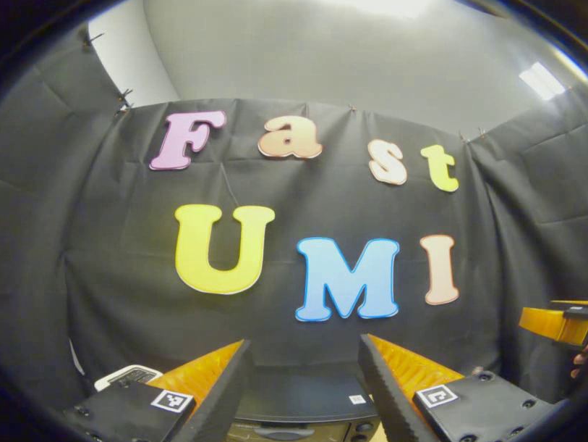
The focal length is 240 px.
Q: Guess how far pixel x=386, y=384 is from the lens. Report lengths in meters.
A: Pixel x=386, y=384 sits about 0.070m away.
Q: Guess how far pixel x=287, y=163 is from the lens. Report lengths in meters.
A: Pixel x=287, y=163 sits about 0.854m away.
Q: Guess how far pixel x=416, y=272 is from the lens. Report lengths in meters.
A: Pixel x=416, y=272 sits about 0.764m away.
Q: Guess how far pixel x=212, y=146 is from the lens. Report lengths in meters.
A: Pixel x=212, y=146 sits about 0.838m away.
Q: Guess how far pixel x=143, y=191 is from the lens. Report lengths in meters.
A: Pixel x=143, y=191 sits about 0.735m away.
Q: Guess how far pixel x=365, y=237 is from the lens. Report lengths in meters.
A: Pixel x=365, y=237 sits about 0.796m away.
